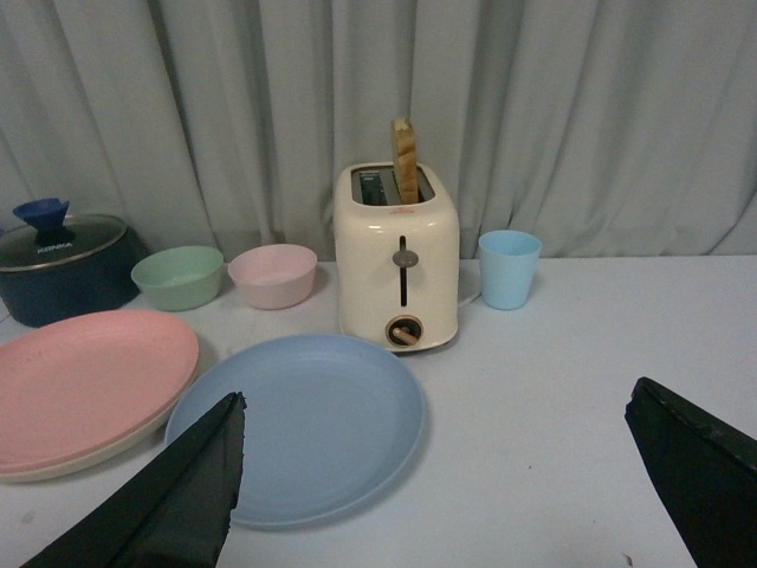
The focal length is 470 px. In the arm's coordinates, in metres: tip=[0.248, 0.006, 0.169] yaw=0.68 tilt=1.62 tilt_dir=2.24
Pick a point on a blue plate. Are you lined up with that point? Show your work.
Blue plate: pixel (302, 424)
Spot straight below the gripper: below the image
Error right in the image ≈ -0.086 m
Error up in the image ≈ 0.250 m
Image right, in the arm's axes = (cos(yaw), sin(yaw)) = (cos(0.68), sin(0.68)) = (0.778, 0.629)
Image up, in the arm's axes = (-sin(yaw), cos(yaw)) = (-0.629, 0.778)
Move = error right * image right + error up * image up = -0.086 * (0.778, 0.629) + 0.250 * (-0.629, 0.778) = (-0.224, 0.140) m
Target = tip + move = (0.248, 0.006) + (-0.224, 0.140) = (0.024, 0.146) m
Distance to move = sqrt((-0.224)^2 + 0.140^2) = 0.264 m
Lined up (within 0.02 m)? 0.264 >= 0.02, so no
